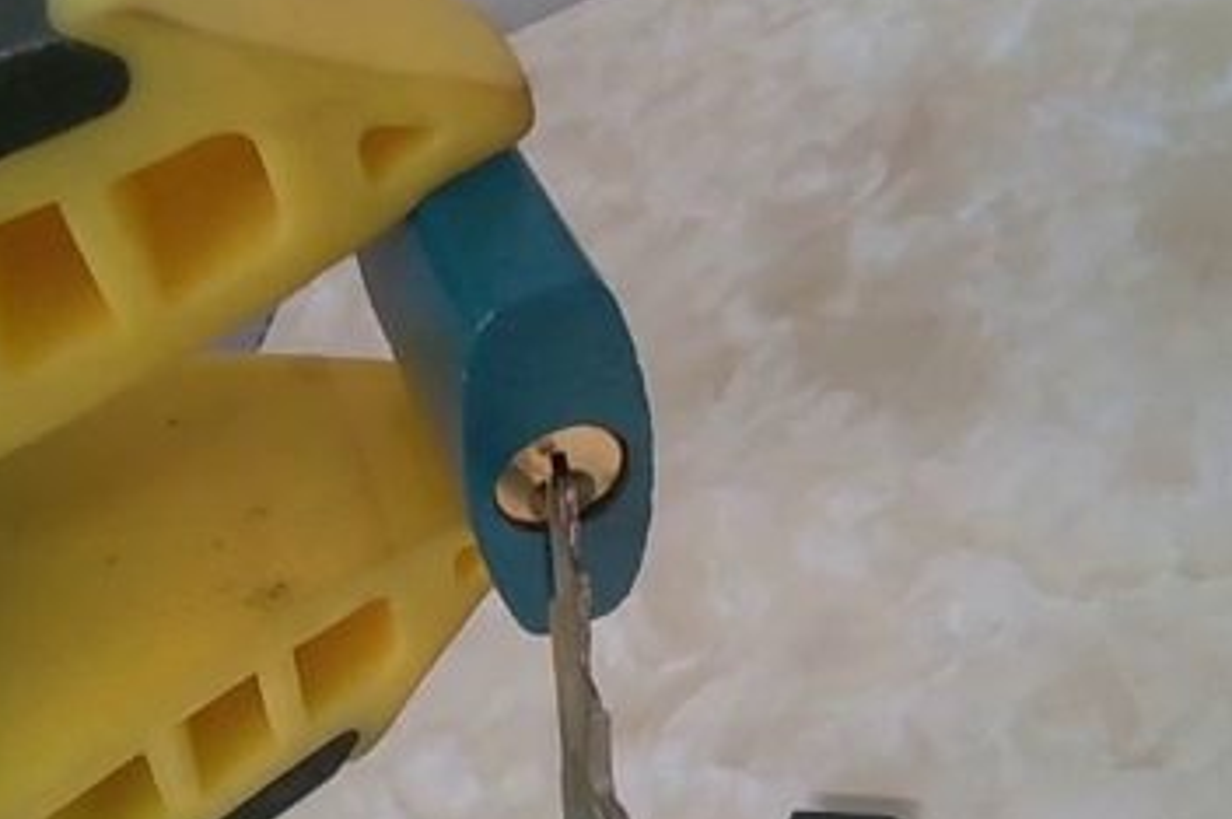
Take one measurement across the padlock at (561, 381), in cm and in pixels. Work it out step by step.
Real size: about 1.6 cm
Opposite edges: (440, 434), (632, 350)
Size in pixels = sqrt((632 - 440)^2 + (434 - 350)^2) = 210 px
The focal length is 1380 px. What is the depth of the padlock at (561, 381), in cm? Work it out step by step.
Distance from the camera = focal length * real size / size in pixels = 1380 * 1.6 / 210 = 10.5 cm
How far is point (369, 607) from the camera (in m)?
0.13
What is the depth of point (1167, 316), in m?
0.35
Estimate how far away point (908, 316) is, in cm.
40.8
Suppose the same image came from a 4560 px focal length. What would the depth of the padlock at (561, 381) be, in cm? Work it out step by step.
Distance from the camera = focal length * real size / size in pixels = 4560 * 1.6 / 210 = 34.7 cm
